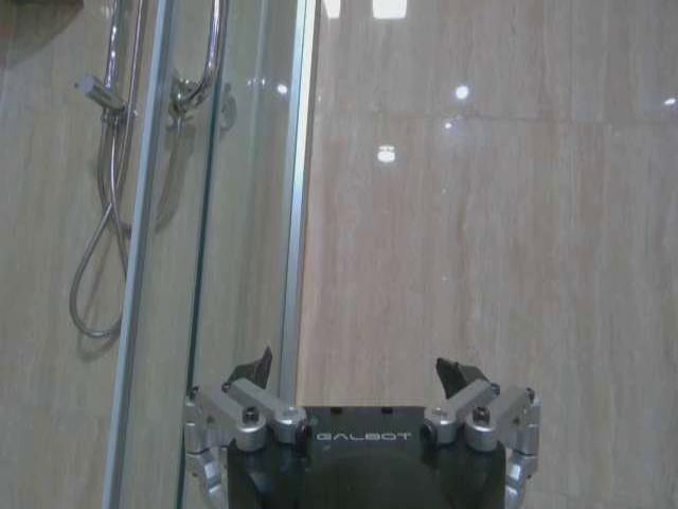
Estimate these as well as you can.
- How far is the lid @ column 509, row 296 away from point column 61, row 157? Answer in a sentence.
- I don't see any lid in this image.
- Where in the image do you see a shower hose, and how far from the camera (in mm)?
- column 89, row 252, 759 mm
